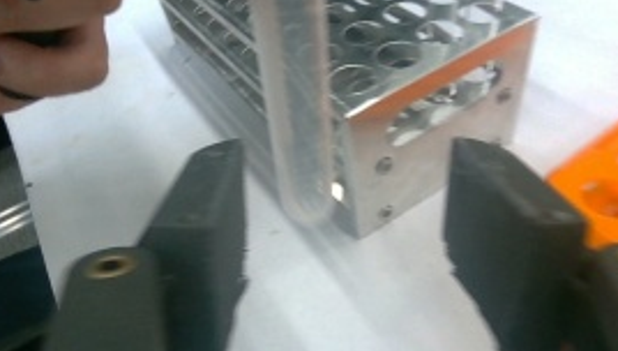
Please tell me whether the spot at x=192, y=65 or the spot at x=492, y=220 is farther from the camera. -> The spot at x=192, y=65.
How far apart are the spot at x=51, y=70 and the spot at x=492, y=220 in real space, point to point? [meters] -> Approx. 0.149 m.
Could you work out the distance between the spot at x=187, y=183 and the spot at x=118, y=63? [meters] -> Approx. 0.326 m.
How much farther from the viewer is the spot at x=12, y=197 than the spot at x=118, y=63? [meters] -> Approx. 0.860 m.
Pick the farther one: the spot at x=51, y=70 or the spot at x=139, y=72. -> The spot at x=139, y=72.
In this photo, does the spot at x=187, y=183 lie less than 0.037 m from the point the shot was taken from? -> No.
